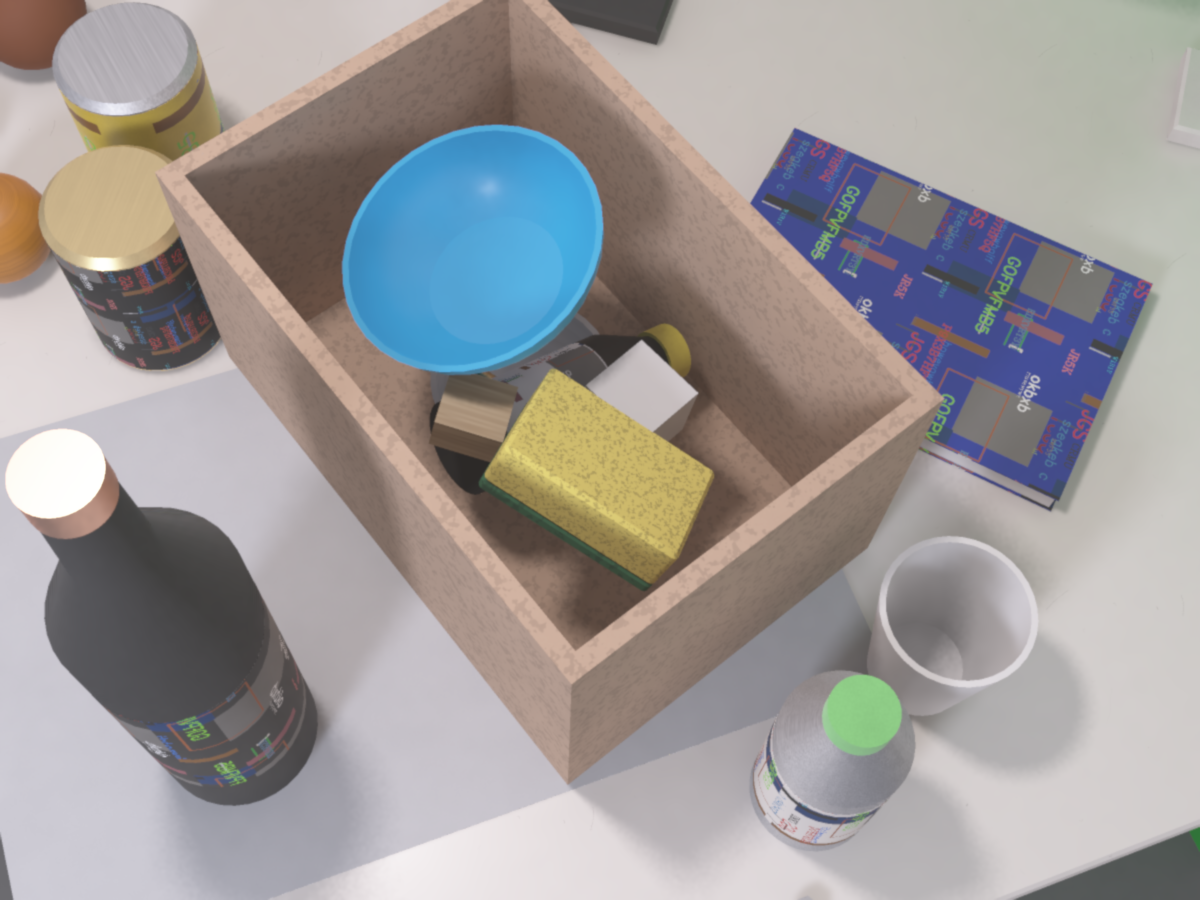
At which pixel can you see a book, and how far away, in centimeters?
(964, 309), 83.1 centimeters

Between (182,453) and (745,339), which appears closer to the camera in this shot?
(745,339)

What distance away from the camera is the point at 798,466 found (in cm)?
77.2

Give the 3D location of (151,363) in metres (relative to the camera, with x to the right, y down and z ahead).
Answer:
(-0.241, -0.046, 0.805)

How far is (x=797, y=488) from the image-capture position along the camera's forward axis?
611 millimetres

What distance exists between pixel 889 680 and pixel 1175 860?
0.778 meters

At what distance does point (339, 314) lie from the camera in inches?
32.76

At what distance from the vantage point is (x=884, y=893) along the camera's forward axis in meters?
0.709

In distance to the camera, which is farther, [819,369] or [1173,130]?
[1173,130]

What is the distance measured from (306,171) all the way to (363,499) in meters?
0.161

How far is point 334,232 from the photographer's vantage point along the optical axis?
0.781 meters

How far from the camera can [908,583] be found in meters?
0.720

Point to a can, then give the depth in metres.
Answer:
(136, 80), 0.765 metres

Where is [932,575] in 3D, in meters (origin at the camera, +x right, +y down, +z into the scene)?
(0.160, 0.060, 0.721)

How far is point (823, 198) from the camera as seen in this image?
2.823 ft

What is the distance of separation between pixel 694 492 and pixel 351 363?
24.9cm

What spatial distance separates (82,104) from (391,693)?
0.337 metres

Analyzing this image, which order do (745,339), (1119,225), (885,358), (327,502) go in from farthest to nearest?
(1119,225), (327,502), (745,339), (885,358)

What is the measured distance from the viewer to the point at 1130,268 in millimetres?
864
